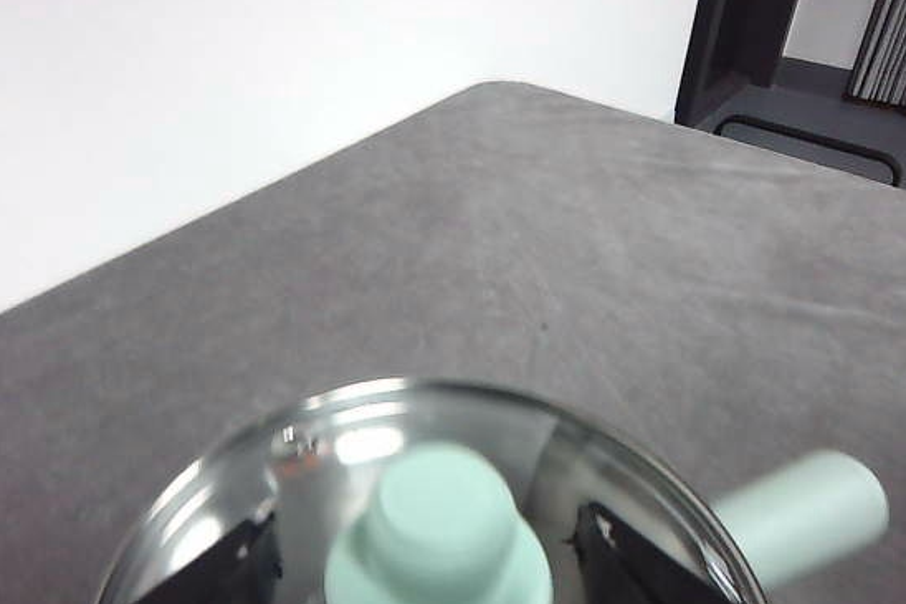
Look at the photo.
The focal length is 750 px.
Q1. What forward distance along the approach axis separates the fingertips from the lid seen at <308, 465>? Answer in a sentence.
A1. I'd say 10 centimetres.

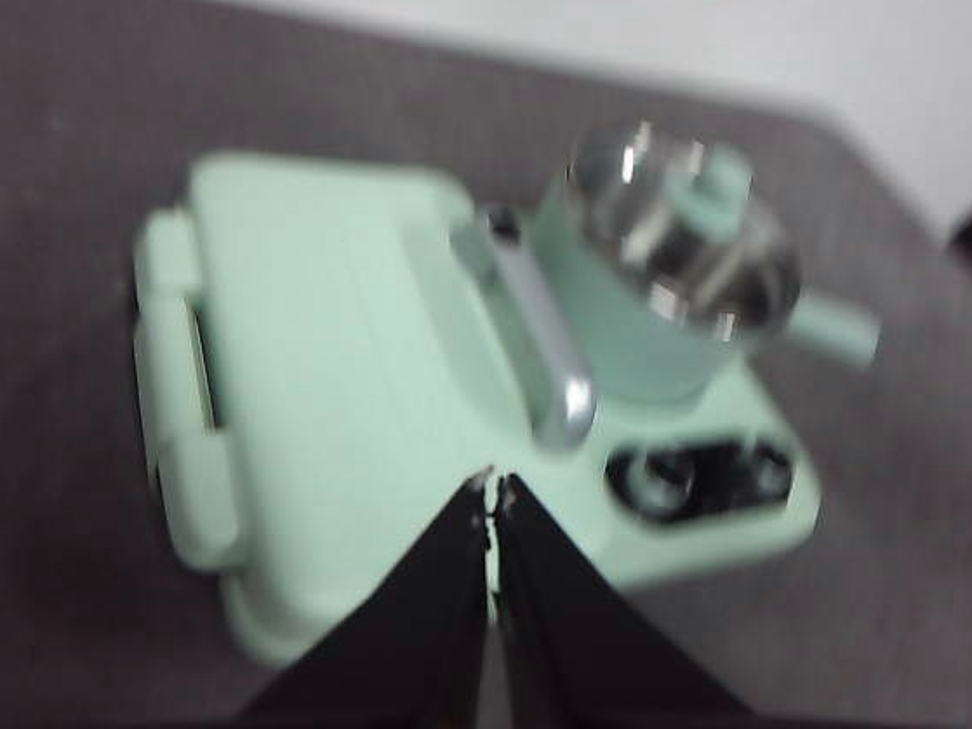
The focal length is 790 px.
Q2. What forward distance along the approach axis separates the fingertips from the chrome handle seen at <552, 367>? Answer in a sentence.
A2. I'd say 23 centimetres.

